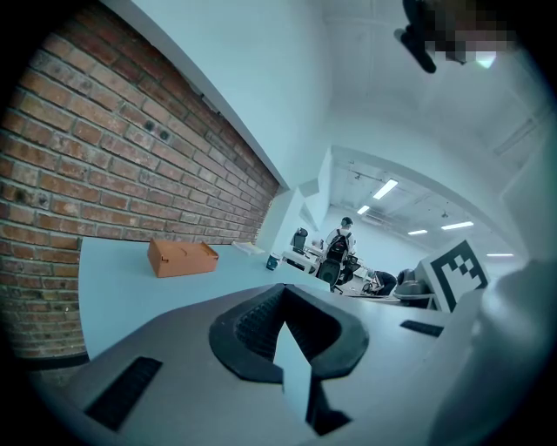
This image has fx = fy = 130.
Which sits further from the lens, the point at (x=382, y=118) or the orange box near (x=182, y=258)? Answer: point at (x=382, y=118)
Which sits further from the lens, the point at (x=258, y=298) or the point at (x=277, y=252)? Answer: point at (x=277, y=252)
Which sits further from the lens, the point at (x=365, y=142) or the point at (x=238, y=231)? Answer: point at (x=365, y=142)
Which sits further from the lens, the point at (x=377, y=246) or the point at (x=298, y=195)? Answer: point at (x=377, y=246)
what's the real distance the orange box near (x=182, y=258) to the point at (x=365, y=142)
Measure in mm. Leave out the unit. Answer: 1843
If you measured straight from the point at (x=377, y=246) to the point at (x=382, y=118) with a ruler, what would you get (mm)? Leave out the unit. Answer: 4839
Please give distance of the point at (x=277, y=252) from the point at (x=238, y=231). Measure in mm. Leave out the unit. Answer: 590
